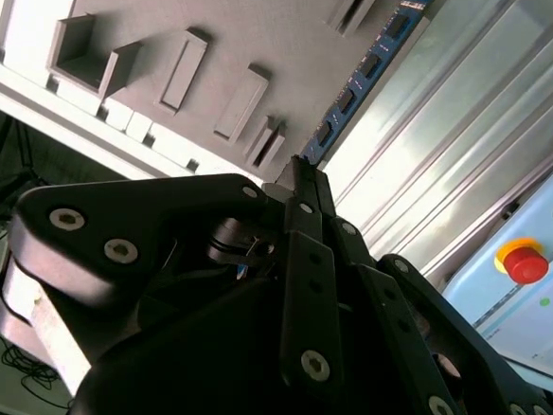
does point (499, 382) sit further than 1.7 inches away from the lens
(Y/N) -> Y
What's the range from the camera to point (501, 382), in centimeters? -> 8.6 centimeters
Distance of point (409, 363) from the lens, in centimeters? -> 7.3 centimeters
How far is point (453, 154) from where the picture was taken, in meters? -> 0.300 meters
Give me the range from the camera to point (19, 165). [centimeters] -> 114.4 centimeters
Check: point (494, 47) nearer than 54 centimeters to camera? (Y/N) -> Y
